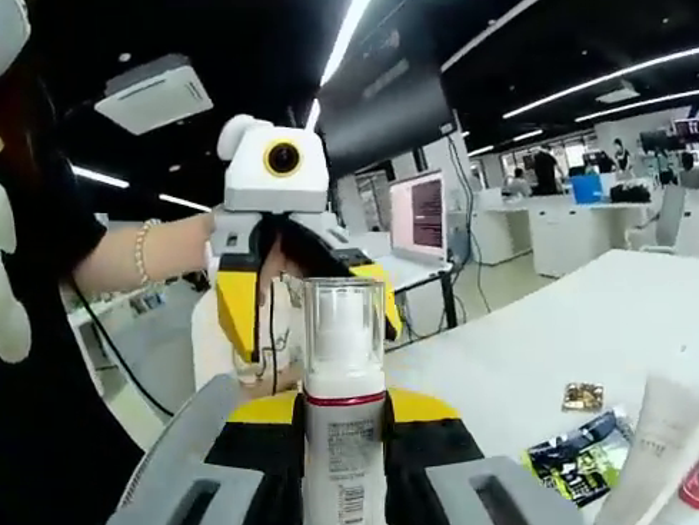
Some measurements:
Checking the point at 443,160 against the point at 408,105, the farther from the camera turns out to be the point at 443,160.
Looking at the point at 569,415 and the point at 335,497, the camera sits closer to the point at 335,497.
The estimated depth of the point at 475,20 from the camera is 6.9 ft.
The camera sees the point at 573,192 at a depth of 7.1 ft.
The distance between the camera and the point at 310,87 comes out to 10.1 ft.
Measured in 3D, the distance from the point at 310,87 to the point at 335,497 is 12.2 ft.
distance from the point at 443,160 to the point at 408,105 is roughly 12.2 ft
